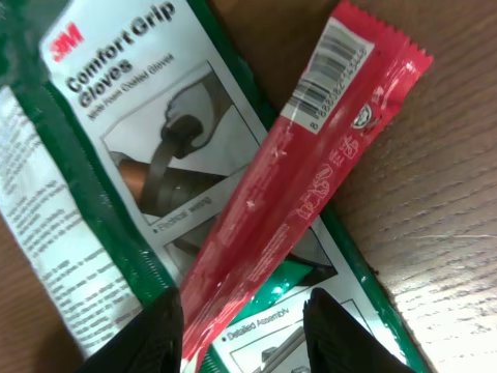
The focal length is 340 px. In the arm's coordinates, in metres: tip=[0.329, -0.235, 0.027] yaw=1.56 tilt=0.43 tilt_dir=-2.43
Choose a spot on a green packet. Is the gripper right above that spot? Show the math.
Green packet: at (104, 112)
Spot straight below the gripper: (250, 285)
Error right in the picture ≈ -0.060 m
Error up in the picture ≈ 0.056 m
Picture right, in the arm's axes = (cos(yaw), sin(yaw)) = (cos(1.56), sin(1.56)) = (0.011, 1.000)
Picture up, in the arm's axes = (-sin(yaw), cos(yaw)) = (-1.000, 0.011)
Move = error right * picture right + error up * picture up = -0.060 * (0.011, 1.000) + 0.056 * (-1.000, 0.011) = (-0.057, -0.059) m
Goal = tip + move = (0.329, -0.235) + (-0.057, -0.059) = (0.272, -0.294) m
Length of the move = sqrt((-0.057)^2 + (-0.059)^2) = 0.082 m
Lined up (within 0.02 m)? 0.082 >= 0.02, so no
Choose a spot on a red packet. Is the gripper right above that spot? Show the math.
Red packet: at (368, 65)
Spot straight below the gripper: (250, 285)
Error right in the picture ≈ 0.032 m
Error up in the picture ≈ 0.067 m
Picture right, in the arm's axes = (cos(yaw), sin(yaw)) = (cos(1.56), sin(1.56)) = (0.011, 1.000)
Picture up, in the arm's axes = (-sin(yaw), cos(yaw)) = (-1.000, 0.011)
Move = error right * picture right + error up * picture up = 0.032 * (0.011, 1.000) + 0.067 * (-1.000, 0.011) = (-0.067, 0.033) m
Goal = tip + move = (0.329, -0.235) + (-0.067, 0.033) = (0.262, -0.202) m
Length of the move = sqrt((-0.067)^2 + 0.033^2) = 0.075 m
Lined up (within 0.02 m)? 0.075 >= 0.02, so no
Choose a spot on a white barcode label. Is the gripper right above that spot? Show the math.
White barcode label: at (343, 51)
Spot straight below the gripper: (250, 285)
Error right in the picture ≈ 0.025 m
Error up in the picture ≈ 0.072 m
Picture right, in the arm's axes = (cos(yaw), sin(yaw)) = (cos(1.56), sin(1.56)) = (0.011, 1.000)
Picture up, in the arm's axes = (-sin(yaw), cos(yaw)) = (-1.000, 0.011)
Move = error right * picture right + error up * picture up = 0.025 * (0.011, 1.000) + 0.072 * (-1.000, 0.011) = (-0.072, 0.026) m
Goal = tip + move = (0.329, -0.235) + (-0.072, 0.026) = (0.257, -0.209) m
Length of the move = sqrt((-0.072)^2 + 0.026^2) = 0.077 m
Lined up (within 0.02 m)? 0.077 >= 0.02, so no
